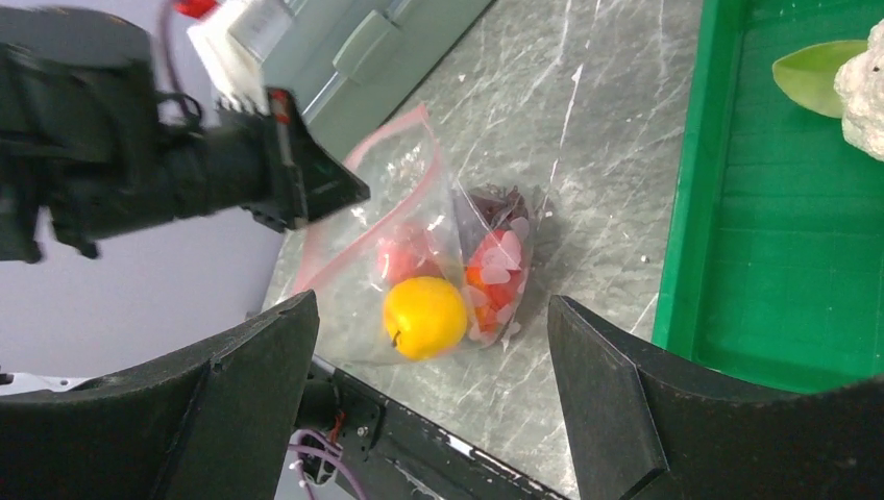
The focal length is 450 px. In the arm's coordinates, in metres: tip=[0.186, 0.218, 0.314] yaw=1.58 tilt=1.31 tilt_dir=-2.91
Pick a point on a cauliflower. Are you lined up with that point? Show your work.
Cauliflower: pixel (860, 73)
Spot straight below the gripper: (683, 371)
Offset right in the picture ≈ 0.153 m
Offset up in the picture ≈ 0.176 m
Picture right, in the arm's axes = (cos(yaw), sin(yaw)) = (cos(1.58), sin(1.58)) = (-0.009, 1.000)
Picture up, in the arm's axes = (-sin(yaw), cos(yaw)) = (-1.000, -0.009)
Move = offset right * picture right + offset up * picture up = 0.153 * (-0.009, 1.000) + 0.176 * (-1.000, -0.009) = (-0.177, 0.151) m
Target = tip + move = (0.186, 0.218) + (-0.177, 0.151) = (0.009, 0.369) m
Length of the move = sqrt((-0.177)^2 + 0.151^2) = 0.233 m
Lined up (within 0.02 m)? 0.233 >= 0.02, so no
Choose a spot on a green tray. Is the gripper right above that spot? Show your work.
Green tray: pixel (771, 304)
Spot straight below the gripper: (683, 371)
Offset right in the picture ≈ 0.070 m
Offset up in the picture ≈ 0.044 m
Picture right, in the arm's axes = (cos(yaw), sin(yaw)) = (cos(1.58), sin(1.58)) = (-0.009, 1.000)
Picture up, in the arm's axes = (-sin(yaw), cos(yaw)) = (-1.000, -0.009)
Move = offset right * picture right + offset up * picture up = 0.070 * (-0.009, 1.000) + 0.044 * (-1.000, -0.009) = (-0.045, 0.070) m
Target = tip + move = (0.186, 0.218) + (-0.045, 0.070) = (0.141, 0.288) m
Length of the move = sqrt((-0.045)^2 + 0.070^2) = 0.083 m
Lined up (within 0.02 m)? 0.083 >= 0.02, so no
